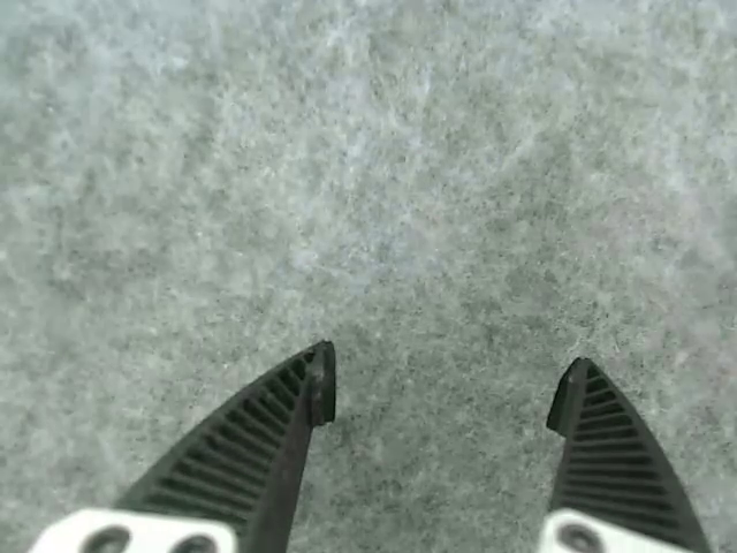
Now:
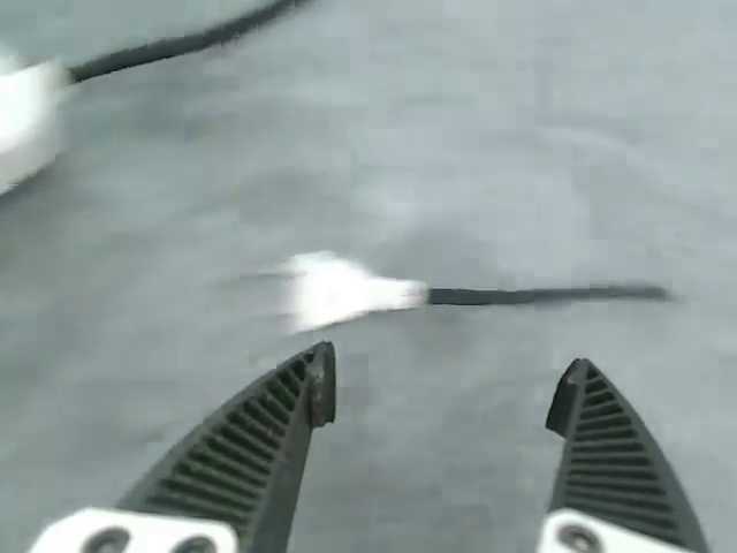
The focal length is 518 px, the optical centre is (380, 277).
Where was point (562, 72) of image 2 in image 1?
out of view
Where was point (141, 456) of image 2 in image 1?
[107, 303]
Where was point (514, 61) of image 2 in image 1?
out of view
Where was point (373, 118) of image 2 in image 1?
out of view
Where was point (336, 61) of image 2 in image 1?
out of view
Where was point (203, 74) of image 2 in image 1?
out of view
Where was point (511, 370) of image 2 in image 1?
[541, 161]
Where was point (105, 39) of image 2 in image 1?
out of view
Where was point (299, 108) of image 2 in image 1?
out of view
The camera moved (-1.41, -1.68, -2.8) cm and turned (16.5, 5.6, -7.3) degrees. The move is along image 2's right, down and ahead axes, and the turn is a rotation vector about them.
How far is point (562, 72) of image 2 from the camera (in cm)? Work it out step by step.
Match in image 1: out of view, so can't triangulate
Depth by eye ≈ 22.8 cm
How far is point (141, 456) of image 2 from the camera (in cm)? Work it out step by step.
Match in image 1: (107, 303)
Lens distortion: small
Corrected for the turn = (107, 303) rotated by (-16.5, -5.6, 7.3) degrees = (11, 422)
Shift in x = 11 - 141 = -130 px
Pixels from centre = 11 - 380 = -369 px
Depth = (focal length × move right - pixels from centre × move ahead) / shift = (518 × (-1.41) - (-369) × (-2.8)) / (-130) = (-730.38 - 1033.2) / (-130) = -1763.58 / (-130) = 13.6 cm
